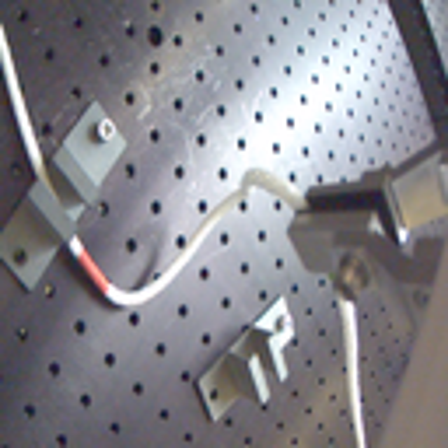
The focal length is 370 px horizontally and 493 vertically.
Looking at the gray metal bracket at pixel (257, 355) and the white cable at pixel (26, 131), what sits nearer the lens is the white cable.
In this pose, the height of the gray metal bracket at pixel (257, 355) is 1 in.
